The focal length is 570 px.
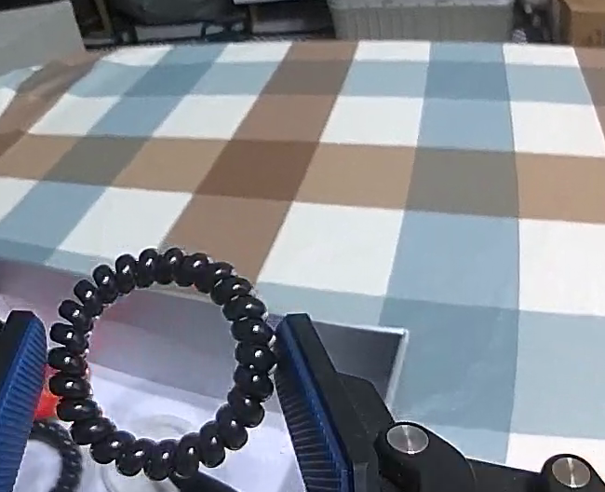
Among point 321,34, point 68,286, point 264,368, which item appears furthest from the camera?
point 321,34

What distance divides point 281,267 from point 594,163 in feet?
0.658

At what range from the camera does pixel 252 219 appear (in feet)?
1.049

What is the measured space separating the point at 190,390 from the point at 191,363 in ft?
0.070

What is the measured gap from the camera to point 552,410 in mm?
209

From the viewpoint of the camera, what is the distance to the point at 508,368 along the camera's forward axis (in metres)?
0.227

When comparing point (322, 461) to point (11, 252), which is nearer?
point (322, 461)

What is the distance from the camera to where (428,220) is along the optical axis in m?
0.301

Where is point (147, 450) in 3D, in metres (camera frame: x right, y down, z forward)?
(-0.030, 0.043, 0.110)

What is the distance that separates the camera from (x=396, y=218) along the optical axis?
1.007 ft

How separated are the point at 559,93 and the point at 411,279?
0.212 meters

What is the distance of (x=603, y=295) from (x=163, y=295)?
0.653 feet

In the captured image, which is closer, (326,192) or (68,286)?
(68,286)

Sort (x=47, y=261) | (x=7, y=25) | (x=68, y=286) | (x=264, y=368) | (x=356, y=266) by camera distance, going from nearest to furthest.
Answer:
(x=264, y=368) < (x=68, y=286) < (x=356, y=266) < (x=47, y=261) < (x=7, y=25)

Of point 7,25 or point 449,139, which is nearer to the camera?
point 449,139

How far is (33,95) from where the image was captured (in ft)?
1.603

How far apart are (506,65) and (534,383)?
0.288 meters

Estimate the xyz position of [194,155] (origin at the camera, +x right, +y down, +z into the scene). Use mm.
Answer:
(-72, -61, 377)

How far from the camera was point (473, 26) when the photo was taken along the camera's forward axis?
4.209 feet

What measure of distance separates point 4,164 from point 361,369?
13.81 inches

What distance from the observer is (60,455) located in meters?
0.207

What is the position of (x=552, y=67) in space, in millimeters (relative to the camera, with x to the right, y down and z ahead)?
(204, -130, 409)

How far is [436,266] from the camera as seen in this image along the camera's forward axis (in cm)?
27.7
